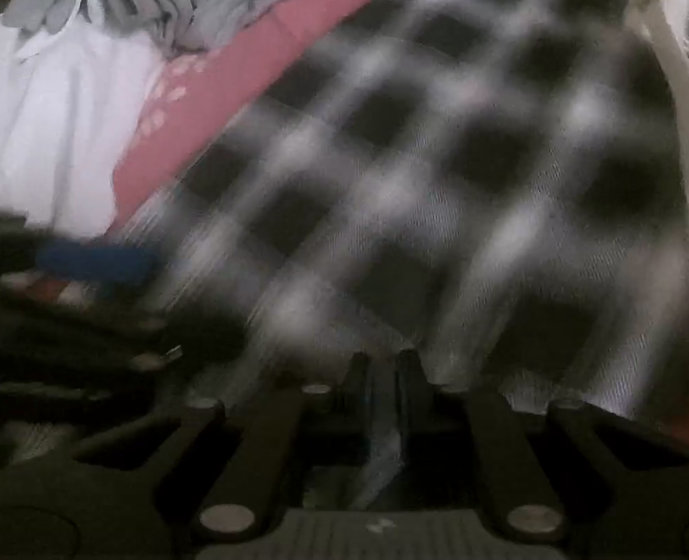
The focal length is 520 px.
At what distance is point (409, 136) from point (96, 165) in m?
0.19

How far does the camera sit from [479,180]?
18.1cm

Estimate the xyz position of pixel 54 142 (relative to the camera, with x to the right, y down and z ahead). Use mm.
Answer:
(-170, -77, 262)

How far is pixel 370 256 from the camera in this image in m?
0.18

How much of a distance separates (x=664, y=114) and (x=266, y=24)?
0.27m

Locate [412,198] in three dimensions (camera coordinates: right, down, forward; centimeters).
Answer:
(2.5, -3.0, 18.9)

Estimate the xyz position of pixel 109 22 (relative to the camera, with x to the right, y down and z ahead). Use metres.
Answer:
(-0.159, -0.167, 0.289)

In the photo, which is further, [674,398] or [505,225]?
[505,225]

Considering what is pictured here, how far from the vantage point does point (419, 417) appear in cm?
9.6

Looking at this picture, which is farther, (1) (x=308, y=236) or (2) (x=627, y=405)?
(1) (x=308, y=236)

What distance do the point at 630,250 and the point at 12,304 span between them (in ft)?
0.67

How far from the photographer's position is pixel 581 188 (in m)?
0.16

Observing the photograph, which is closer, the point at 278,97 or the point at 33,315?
the point at 33,315

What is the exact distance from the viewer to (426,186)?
18.9 centimetres

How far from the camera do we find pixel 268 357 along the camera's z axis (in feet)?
0.58

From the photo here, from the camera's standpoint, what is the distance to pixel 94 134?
27.9 centimetres

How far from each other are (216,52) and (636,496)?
1.155ft

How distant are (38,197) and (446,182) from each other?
22.6 cm

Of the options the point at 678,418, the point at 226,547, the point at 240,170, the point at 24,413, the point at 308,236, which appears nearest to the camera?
the point at 226,547

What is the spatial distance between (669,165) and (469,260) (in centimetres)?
8.0

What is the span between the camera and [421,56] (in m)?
0.24

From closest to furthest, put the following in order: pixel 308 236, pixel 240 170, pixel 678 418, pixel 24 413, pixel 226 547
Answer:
1. pixel 226 547
2. pixel 678 418
3. pixel 24 413
4. pixel 308 236
5. pixel 240 170

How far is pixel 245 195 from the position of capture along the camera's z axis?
0.23m
